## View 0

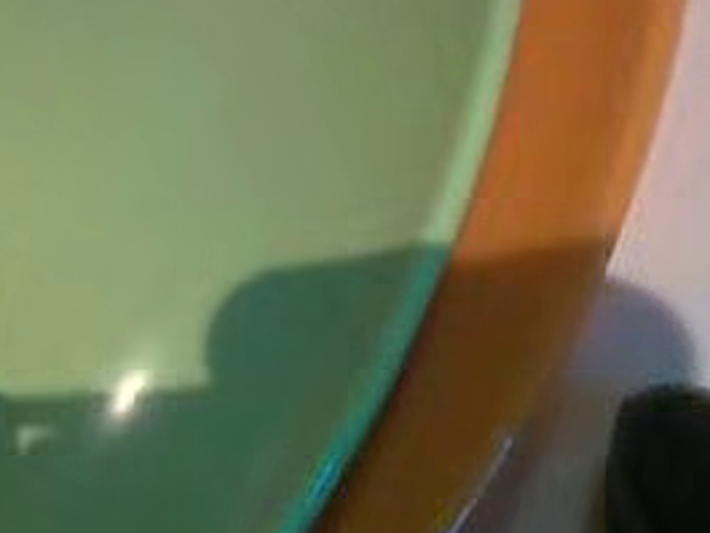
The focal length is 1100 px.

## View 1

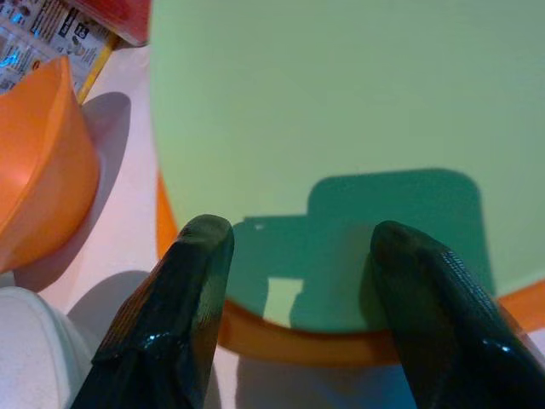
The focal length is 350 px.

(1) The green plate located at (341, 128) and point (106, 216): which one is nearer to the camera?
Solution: The green plate located at (341, 128).
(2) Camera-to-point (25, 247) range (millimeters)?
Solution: ~199 mm.
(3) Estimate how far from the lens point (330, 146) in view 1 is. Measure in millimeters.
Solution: ~124 mm.
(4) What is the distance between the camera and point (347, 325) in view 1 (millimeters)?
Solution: ~100 mm.
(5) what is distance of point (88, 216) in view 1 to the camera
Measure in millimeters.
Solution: ~252 mm.
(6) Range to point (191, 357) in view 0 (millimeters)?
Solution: ~109 mm.
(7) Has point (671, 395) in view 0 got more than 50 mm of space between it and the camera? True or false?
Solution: True.
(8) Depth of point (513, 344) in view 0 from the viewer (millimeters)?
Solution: ~94 mm.
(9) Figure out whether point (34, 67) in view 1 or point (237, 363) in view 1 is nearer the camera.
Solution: Point (237, 363) in view 1.
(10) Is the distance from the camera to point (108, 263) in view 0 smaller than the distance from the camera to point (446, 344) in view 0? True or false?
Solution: False.
